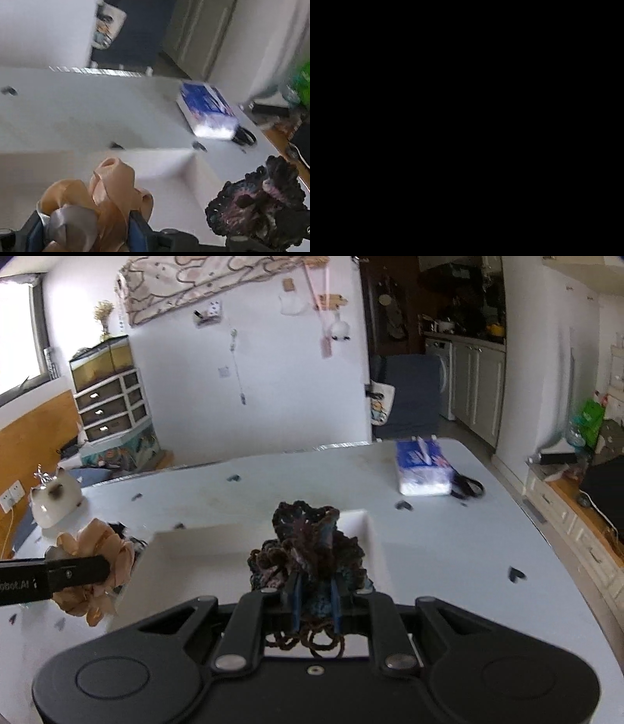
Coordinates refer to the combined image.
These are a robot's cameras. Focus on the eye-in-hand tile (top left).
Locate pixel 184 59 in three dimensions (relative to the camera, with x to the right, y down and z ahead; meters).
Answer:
(0.267, -0.561, 2.672)

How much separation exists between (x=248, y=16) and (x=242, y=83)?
0.45 metres

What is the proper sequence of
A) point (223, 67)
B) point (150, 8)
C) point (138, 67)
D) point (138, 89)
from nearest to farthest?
point (138, 89), point (150, 8), point (138, 67), point (223, 67)

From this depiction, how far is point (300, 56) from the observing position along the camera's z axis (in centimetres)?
196.3

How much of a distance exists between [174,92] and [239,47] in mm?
1533

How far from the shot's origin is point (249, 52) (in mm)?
1994

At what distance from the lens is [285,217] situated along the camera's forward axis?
0.783 feet

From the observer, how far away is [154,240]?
107 millimetres

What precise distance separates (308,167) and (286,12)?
910mm

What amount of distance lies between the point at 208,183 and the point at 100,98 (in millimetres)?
276

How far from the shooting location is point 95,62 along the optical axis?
1.61 meters

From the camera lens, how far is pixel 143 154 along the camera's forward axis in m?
0.42

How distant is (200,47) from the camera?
2.48 metres

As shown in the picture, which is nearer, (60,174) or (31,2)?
(60,174)

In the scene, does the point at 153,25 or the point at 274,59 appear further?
the point at 274,59

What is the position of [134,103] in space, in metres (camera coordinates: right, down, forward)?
(-0.041, -0.044, 0.622)

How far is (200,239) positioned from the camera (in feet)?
1.27
